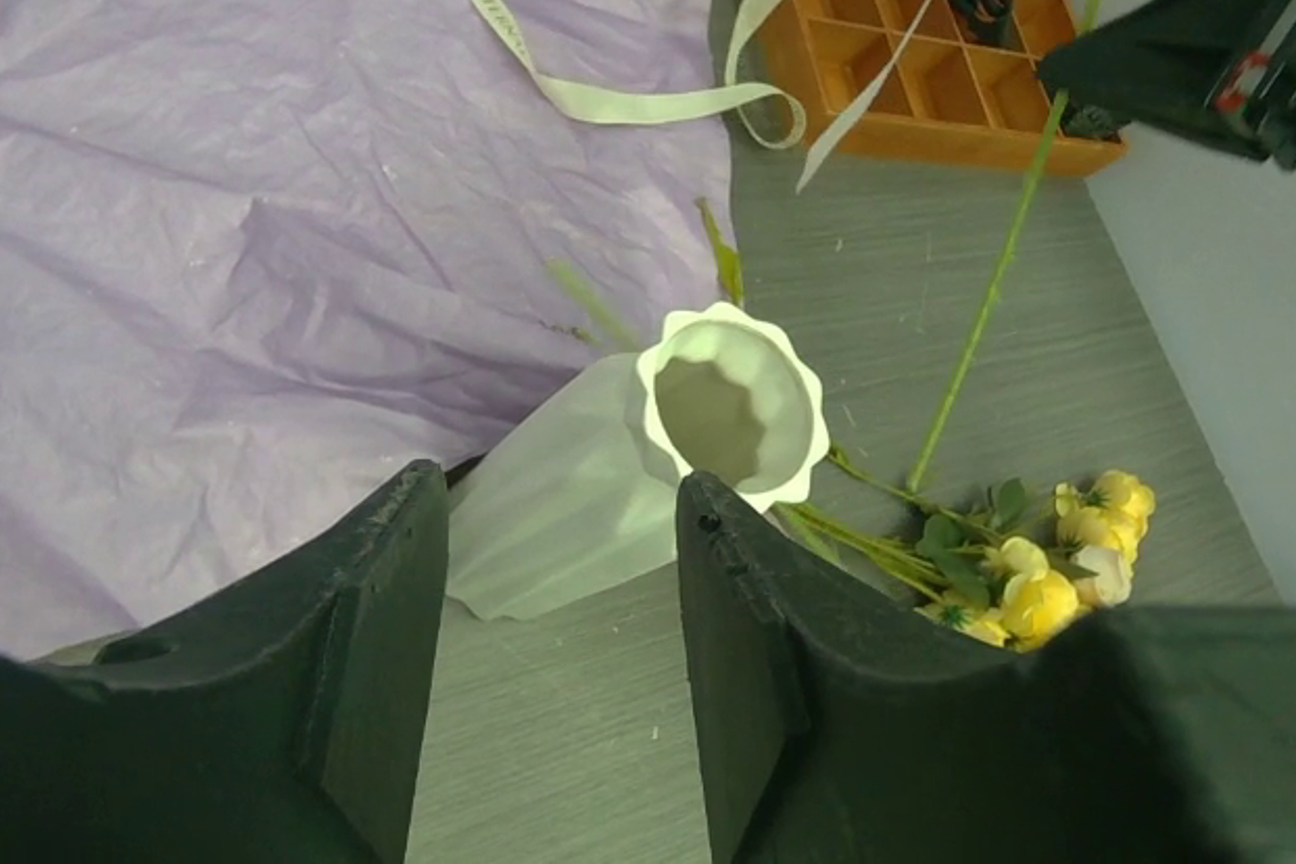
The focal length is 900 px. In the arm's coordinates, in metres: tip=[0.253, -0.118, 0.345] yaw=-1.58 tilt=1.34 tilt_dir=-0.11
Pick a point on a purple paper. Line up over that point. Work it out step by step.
Purple paper: pixel (199, 186)
Where the gripper would land: (294, 685)
Gap right in the image ~ -0.086 m
Gap up in the image ~ 0.253 m
Image right, in the arm's axes = (cos(yaw), sin(yaw)) = (cos(-1.58), sin(-1.58)) = (-0.009, -1.000)
Image up, in the arm's axes = (-sin(yaw), cos(yaw)) = (1.000, -0.009)
Move = gap right * image right + gap up * image up = -0.086 * (-0.009, -1.000) + 0.253 * (1.000, -0.009) = (0.254, 0.084) m
Goal = tip + move = (0.253, -0.118) + (0.254, 0.084) = (0.507, -0.034) m
Length of the move = sqrt(0.254**2 + 0.084**2) = 0.268 m
Lined up to begin with (within 0.02 m)? 0.268 >= 0.02, so no
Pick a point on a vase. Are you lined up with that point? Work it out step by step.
Vase: pixel (704, 403)
Where the gripper would land: (294, 685)
Gap right in the image ~ 0.105 m
Gap up in the image ~ 0.080 m
Image right, in the arm's axes = (cos(yaw), sin(yaw)) = (cos(-1.58), sin(-1.58)) = (-0.009, -1.000)
Image up, in the arm's axes = (-sin(yaw), cos(yaw)) = (1.000, -0.009)
Move = gap right * image right + gap up * image up = 0.105 * (-0.009, -1.000) + 0.080 * (1.000, -0.009) = (0.079, -0.106) m
Goal = tip + move = (0.253, -0.118) + (0.079, -0.106) = (0.332, -0.224) m
Length of the move = sqrt(0.079**2 + (-0.106)**2) = 0.132 m
Lined up (within 0.02 m)? 0.132 >= 0.02, so no
